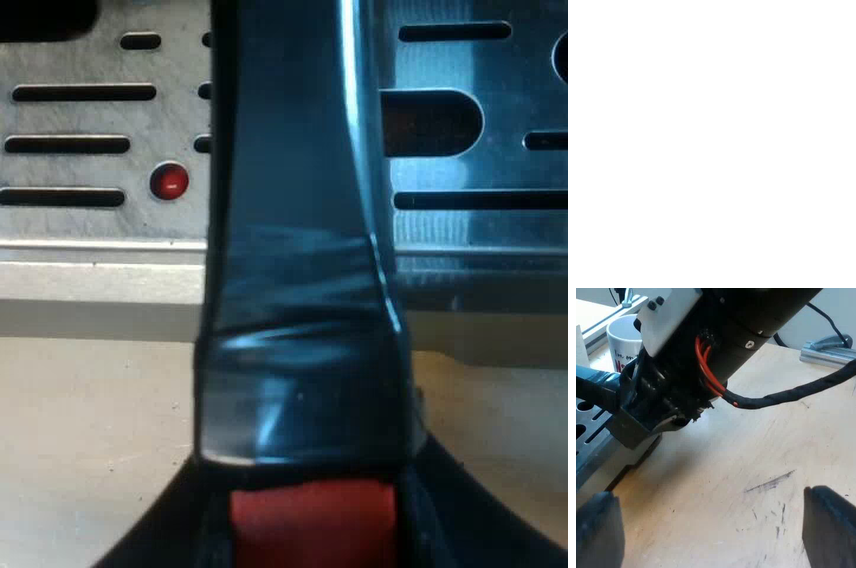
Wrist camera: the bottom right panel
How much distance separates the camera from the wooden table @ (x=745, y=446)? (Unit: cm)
The depth is 44.6 centimetres.
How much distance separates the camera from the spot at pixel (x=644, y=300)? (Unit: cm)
The depth is 70.6 centimetres.
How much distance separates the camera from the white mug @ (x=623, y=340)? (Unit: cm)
The depth is 44.6 centimetres.
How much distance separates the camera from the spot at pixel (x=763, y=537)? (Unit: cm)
The depth is 34.9 centimetres.
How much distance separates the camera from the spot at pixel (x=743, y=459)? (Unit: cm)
The depth is 42.8 centimetres.
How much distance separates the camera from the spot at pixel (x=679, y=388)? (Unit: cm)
The depth is 23.7 centimetres.
